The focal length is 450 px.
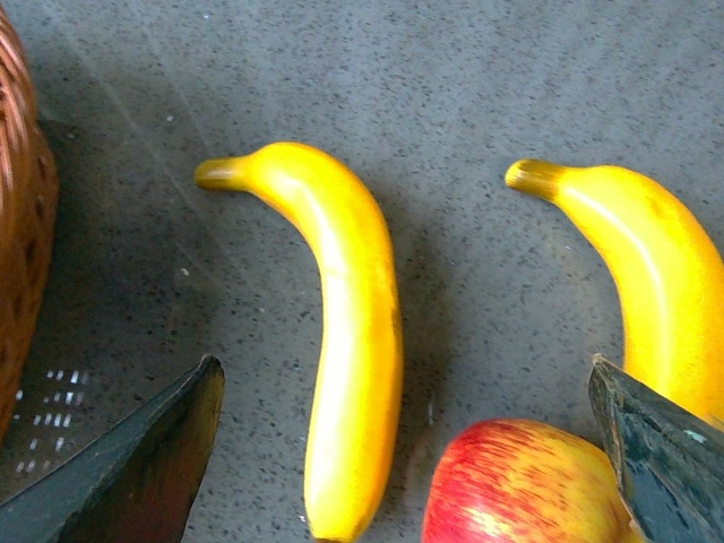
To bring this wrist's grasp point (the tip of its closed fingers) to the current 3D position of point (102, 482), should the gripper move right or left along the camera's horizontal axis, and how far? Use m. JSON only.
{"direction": "left", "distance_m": 0.045}

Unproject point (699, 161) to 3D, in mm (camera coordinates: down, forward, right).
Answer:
(-64, 246, 186)

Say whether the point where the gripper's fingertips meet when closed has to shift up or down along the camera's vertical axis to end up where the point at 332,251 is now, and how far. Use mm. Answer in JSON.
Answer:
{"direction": "up", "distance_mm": 32}

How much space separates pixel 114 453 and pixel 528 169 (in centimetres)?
21.0

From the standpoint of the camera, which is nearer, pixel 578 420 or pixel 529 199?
pixel 578 420

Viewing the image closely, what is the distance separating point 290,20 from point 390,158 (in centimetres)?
11.5

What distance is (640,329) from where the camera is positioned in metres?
0.196

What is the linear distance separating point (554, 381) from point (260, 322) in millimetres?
142

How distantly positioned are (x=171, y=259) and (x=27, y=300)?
0.204 feet

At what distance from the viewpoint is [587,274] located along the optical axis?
0.226 m

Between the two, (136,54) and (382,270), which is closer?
(382,270)

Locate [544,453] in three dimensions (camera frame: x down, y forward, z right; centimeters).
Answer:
(5.6, 14.4, 5.9)

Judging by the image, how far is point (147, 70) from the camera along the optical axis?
0.863 feet

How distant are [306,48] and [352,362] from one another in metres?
0.196

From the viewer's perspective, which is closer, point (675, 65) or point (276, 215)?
point (276, 215)

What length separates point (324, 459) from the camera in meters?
0.170

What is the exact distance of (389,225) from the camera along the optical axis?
234mm

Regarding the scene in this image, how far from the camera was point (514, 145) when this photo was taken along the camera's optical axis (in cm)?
24.8

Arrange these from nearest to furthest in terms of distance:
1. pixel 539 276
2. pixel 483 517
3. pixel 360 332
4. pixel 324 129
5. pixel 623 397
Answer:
pixel 623 397 < pixel 483 517 < pixel 360 332 < pixel 539 276 < pixel 324 129

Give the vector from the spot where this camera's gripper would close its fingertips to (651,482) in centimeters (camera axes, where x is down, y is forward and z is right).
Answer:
(1.6, -2.1, 4.4)

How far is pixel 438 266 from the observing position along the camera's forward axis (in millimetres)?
228

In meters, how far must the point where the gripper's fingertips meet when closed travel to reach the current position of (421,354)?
0.116

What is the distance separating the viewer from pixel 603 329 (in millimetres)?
218

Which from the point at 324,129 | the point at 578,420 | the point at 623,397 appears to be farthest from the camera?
the point at 324,129

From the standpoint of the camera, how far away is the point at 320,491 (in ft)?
0.554

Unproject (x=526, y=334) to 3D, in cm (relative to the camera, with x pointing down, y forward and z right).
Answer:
(2.7, 21.7, 8.0)

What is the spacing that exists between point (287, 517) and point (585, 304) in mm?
171
